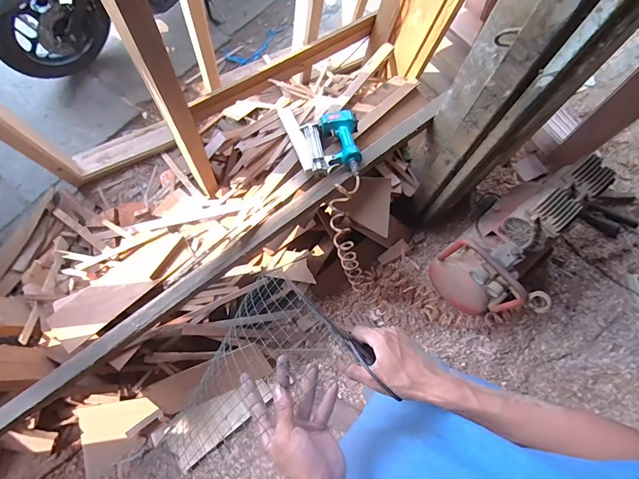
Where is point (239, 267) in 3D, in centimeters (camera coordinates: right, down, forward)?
(-23.8, 8.3, 108.8)

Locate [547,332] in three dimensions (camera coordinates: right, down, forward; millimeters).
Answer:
(829, 338, 1330)

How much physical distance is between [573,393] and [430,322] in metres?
0.507

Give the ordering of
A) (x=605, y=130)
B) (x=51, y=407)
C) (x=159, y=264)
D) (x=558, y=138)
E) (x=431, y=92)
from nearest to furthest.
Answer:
(x=159, y=264) → (x=51, y=407) → (x=605, y=130) → (x=558, y=138) → (x=431, y=92)

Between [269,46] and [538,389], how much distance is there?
193.6cm

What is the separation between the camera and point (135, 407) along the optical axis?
4.099 feet

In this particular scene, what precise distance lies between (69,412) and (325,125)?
4.217 feet

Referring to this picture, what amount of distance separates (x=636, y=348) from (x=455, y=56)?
1368mm

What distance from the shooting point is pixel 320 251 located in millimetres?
1291

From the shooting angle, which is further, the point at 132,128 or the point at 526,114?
the point at 132,128

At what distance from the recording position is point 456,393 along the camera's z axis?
1.330ft

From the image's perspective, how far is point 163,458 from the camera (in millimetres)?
1245

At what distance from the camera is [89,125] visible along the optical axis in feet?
5.381

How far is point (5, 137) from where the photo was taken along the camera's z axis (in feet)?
3.414

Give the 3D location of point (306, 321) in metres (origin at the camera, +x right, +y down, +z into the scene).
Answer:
(-0.047, 0.293, 1.310)

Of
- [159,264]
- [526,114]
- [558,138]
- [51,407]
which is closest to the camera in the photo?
[526,114]

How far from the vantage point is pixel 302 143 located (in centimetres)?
108.4

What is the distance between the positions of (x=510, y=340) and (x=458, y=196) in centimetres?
54.7

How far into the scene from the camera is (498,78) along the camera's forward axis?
0.795 m

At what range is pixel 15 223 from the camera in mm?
1440

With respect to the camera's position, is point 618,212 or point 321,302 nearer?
point 321,302

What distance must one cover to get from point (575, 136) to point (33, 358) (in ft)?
6.672

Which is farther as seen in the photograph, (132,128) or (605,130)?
(132,128)
